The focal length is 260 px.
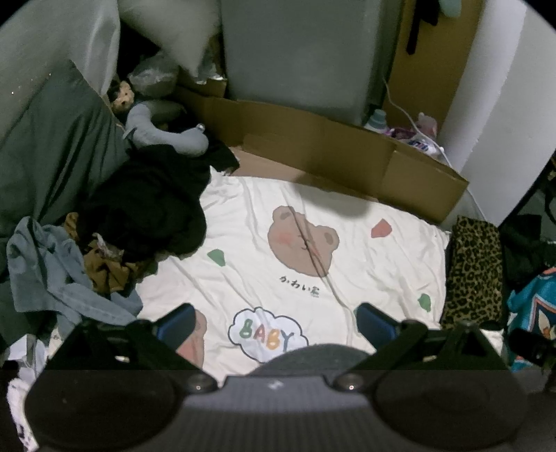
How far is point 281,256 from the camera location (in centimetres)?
65.0

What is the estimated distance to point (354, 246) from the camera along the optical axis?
667 millimetres

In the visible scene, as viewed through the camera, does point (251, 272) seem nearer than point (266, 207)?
Yes

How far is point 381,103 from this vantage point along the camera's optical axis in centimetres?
77.1

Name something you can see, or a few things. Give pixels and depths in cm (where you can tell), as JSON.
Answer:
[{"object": "folded leopard-print garment", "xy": [474, 271], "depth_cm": 52.7}, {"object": "grey panel", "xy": [299, 52], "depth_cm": 56.1}, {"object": "flattened cardboard box", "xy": [330, 146], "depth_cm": 72.3}, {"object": "green pillow", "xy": [52, 146]}, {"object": "black garment", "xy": [149, 209], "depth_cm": 58.9}, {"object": "grey plush toy", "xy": [163, 132], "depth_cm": 65.8}]

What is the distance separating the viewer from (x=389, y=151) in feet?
2.058

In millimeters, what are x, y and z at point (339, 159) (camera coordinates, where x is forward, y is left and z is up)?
(742, -186, 263)

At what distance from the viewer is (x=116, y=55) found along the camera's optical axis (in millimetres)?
510

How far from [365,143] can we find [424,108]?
0.365m

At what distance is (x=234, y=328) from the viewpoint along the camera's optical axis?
1.807 ft

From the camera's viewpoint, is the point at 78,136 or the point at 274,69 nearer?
the point at 78,136

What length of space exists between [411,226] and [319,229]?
0.932ft

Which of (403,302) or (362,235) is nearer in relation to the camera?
(403,302)

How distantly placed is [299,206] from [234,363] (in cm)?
45.8

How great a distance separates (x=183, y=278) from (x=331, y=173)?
549mm

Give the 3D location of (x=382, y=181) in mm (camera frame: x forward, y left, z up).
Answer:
(714, -311, 194)

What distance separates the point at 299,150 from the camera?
0.792m

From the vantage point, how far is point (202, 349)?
1.703ft
